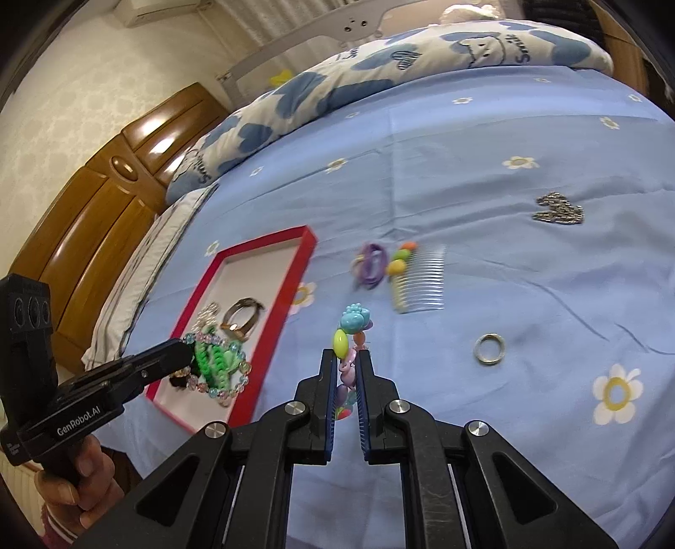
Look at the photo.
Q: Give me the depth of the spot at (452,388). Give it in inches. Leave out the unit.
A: 6.5
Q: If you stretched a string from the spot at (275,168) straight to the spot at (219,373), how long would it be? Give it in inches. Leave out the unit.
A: 22.0
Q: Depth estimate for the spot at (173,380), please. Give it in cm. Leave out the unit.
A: 28.8
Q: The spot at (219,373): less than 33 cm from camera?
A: Yes.
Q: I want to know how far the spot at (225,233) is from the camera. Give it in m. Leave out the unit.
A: 0.530
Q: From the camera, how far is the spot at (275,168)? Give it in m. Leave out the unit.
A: 0.624
